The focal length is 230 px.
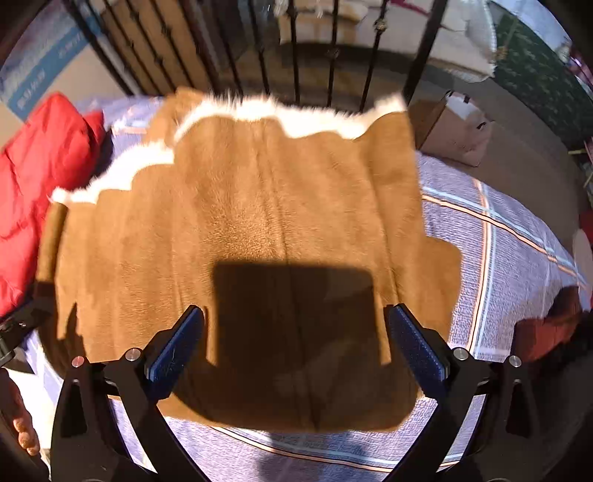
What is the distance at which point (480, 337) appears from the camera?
0.568 ft

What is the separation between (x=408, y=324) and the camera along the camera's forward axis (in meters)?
0.088

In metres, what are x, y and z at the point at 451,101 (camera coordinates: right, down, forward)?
(0.532, -0.478, 0.522)

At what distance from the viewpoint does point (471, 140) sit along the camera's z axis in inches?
21.91

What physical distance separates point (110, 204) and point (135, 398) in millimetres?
232

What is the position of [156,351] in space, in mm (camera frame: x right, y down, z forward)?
(-54, 43, 70)

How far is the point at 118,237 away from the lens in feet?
0.591

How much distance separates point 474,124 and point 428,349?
32.29 inches

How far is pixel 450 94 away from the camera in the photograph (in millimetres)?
537

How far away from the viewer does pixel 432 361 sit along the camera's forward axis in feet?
0.213

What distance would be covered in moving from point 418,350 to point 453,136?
2.651 feet

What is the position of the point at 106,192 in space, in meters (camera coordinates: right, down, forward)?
(-0.220, -0.057, 0.194)

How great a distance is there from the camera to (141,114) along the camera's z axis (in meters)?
0.262

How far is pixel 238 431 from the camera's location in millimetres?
145

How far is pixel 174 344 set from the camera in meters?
0.079
